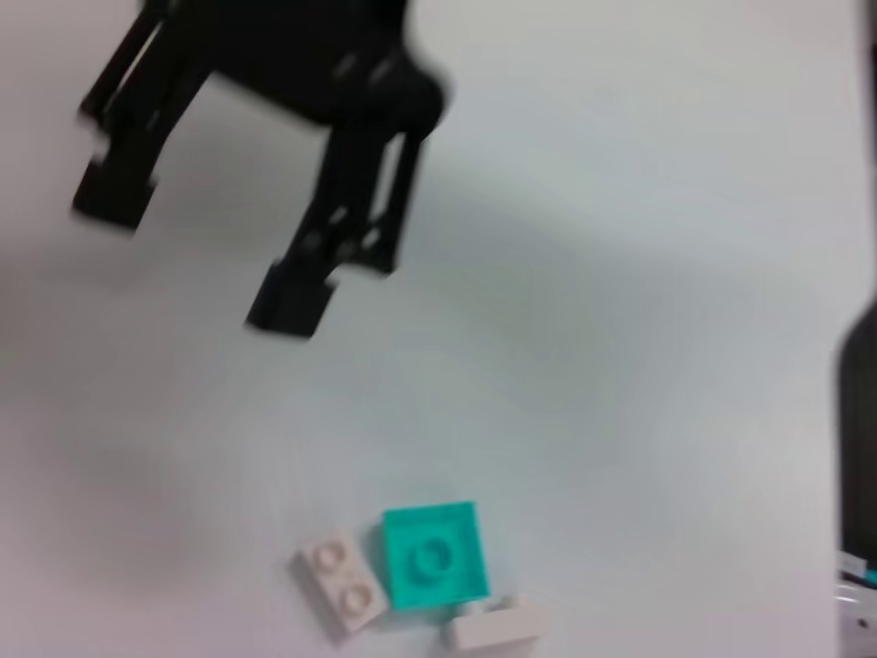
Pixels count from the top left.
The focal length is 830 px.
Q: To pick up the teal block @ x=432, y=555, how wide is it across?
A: 3.4 cm
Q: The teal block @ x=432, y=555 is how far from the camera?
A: 27.6 cm
